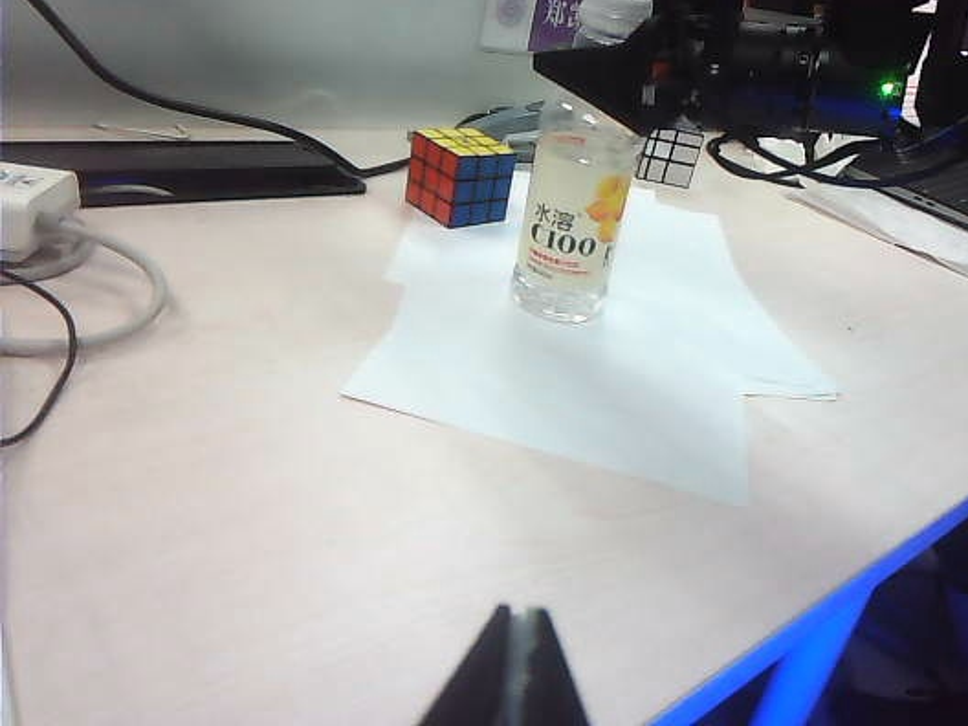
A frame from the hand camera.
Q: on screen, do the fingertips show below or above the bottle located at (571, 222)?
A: Below.
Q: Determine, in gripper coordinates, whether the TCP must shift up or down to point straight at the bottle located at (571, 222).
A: Down.
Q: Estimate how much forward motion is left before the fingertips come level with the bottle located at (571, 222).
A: 39.2 cm.
